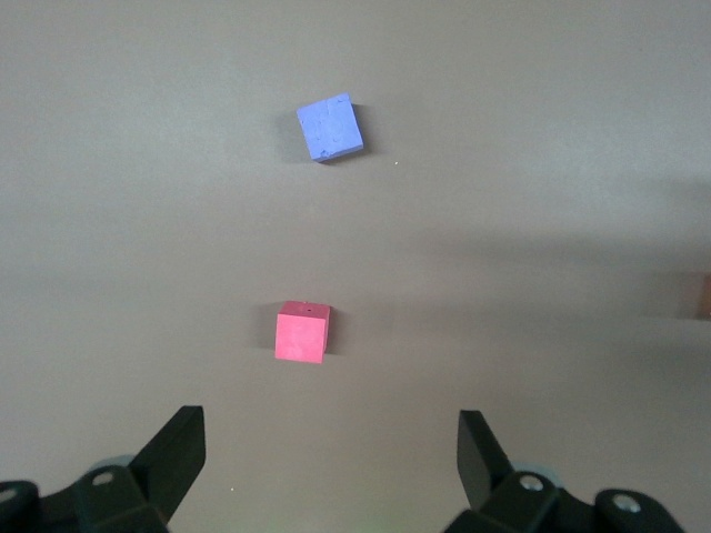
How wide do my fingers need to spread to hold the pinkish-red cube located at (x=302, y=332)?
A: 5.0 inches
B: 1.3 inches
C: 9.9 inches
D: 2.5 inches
D
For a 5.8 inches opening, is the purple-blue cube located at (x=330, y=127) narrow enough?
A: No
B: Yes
B
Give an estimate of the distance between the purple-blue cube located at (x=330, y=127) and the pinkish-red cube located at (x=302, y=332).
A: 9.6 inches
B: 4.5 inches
A
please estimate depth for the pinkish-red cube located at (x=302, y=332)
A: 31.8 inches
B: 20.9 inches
B
